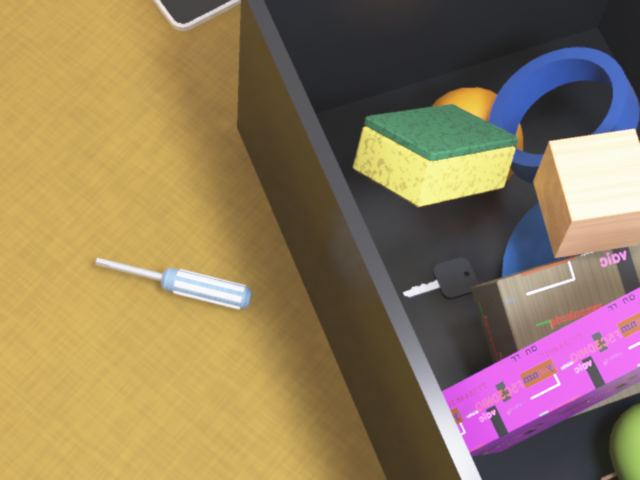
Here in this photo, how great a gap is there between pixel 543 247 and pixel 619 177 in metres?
0.156

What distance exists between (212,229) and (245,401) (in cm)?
12.9

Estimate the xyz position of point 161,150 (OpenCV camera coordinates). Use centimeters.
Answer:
(-11.4, -6.4, 100.1)

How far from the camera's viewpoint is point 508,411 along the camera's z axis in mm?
768

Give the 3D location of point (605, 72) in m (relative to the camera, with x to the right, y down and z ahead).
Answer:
(0.184, -0.108, 0.901)

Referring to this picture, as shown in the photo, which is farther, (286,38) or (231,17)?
(231,17)

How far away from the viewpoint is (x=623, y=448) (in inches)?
34.20

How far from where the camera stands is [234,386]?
92.6cm

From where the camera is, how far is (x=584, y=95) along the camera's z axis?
104.3cm

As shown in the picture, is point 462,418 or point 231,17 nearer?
point 462,418

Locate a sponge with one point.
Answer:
(434,153)

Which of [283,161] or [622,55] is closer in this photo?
[283,161]

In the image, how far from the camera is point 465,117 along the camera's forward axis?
90.0cm

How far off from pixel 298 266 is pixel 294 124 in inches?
5.83

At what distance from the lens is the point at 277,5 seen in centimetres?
87.6

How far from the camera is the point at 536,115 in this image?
3.386 feet

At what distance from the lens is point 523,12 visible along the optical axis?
100.6 cm

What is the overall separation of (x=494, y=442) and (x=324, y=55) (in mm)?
307

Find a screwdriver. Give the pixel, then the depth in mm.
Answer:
[191,284], 940 mm
